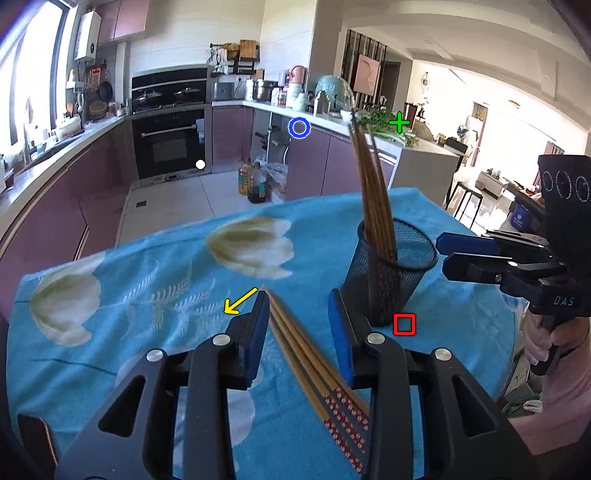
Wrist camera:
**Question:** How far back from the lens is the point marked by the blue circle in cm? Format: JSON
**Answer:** {"result_cm": 125.4}

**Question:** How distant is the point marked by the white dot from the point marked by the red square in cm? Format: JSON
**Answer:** {"result_cm": 236.5}

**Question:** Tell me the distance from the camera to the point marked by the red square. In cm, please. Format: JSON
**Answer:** {"result_cm": 23.2}

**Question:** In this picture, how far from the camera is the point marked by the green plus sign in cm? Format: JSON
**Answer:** {"result_cm": 79.4}

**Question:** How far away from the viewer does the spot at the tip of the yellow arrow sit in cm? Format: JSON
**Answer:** {"result_cm": 22.3}

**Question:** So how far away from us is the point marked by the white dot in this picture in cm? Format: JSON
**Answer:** {"result_cm": 211.5}

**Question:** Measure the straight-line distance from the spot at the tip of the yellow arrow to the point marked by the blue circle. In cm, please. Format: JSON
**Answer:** {"result_cm": 127.5}

